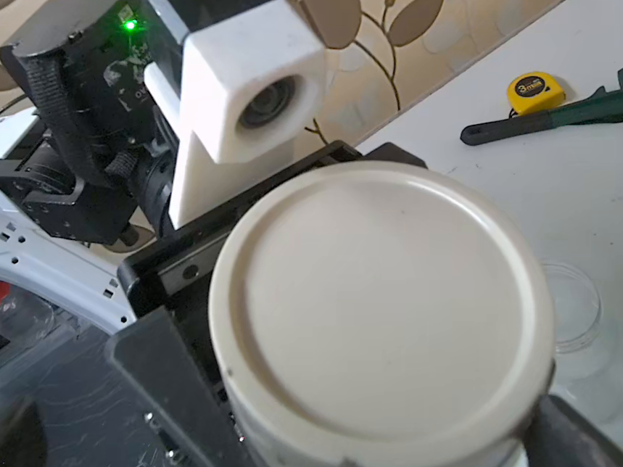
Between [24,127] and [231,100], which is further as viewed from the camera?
[24,127]

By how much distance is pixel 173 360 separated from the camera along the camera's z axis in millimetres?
150

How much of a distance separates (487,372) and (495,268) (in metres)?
0.024

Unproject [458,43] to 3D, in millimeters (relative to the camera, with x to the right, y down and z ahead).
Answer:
(239, -294, 781)

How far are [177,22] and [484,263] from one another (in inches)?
3.79

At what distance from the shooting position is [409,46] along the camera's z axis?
758mm

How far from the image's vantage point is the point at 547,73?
2.009 feet

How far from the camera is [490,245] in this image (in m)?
0.126

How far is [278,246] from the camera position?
133 mm

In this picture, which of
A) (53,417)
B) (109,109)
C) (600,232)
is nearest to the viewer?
(109,109)

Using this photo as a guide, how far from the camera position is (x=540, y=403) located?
0.101 metres

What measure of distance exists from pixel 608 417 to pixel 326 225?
1.297 feet

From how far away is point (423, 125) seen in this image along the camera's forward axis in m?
0.710

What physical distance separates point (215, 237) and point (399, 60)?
667mm

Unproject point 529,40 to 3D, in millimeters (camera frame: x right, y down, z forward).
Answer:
(318, -268, 706)

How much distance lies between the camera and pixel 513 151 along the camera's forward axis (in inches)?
24.04

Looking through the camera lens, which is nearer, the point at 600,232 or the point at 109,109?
the point at 109,109

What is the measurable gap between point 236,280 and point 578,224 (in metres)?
0.491

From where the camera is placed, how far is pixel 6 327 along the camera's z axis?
824mm

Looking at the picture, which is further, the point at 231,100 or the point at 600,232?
the point at 600,232

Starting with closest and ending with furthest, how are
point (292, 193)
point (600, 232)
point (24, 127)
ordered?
1. point (292, 193)
2. point (24, 127)
3. point (600, 232)

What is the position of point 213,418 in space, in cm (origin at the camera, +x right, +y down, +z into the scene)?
(-2.8, 4.7, 14.5)
